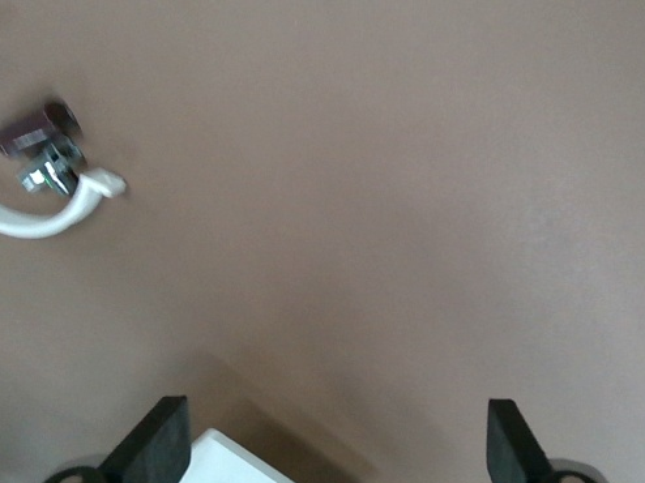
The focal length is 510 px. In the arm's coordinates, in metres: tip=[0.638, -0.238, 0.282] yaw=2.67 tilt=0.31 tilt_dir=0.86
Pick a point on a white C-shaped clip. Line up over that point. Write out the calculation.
White C-shaped clip: pixel (97, 183)
Going straight down, the gripper lands at: (382, 178)
Offset right in the picture ≈ -0.243 m
Offset up in the picture ≈ 0.001 m
Picture right, in the arm's axes = (cos(yaw), sin(yaw)) = (cos(2.67), sin(2.67)) = (-0.891, 0.454)
Picture up, in the arm's axes = (-sin(yaw), cos(yaw)) = (-0.454, -0.891)
Move = offset right × picture right + offset up × picture up = -0.243 × (-0.891, 0.454) + 0.001 × (-0.454, -0.891) = (0.216, -0.111) m
New position = tip + move = (0.638, -0.238) + (0.216, -0.111) = (0.854, -0.349) m
Distance to move = √(0.216² + (-0.111)²) = 0.243 m
Lined up before the move (within 0.02 m)? 0.243 ≥ 0.02, so no
